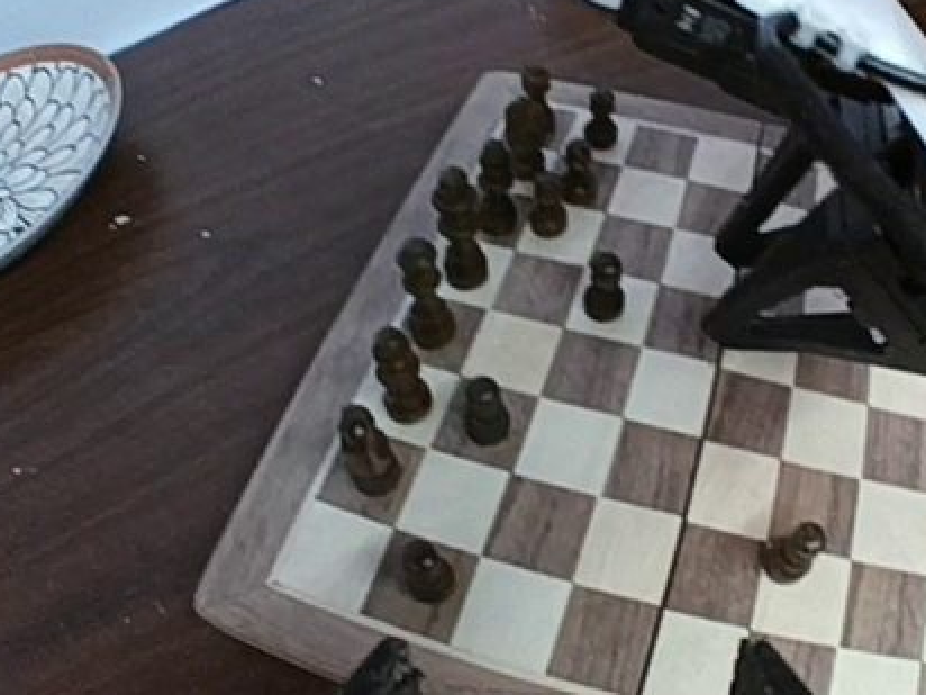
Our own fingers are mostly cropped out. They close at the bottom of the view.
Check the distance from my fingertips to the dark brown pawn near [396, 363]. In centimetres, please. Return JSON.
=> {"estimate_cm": 15.2}
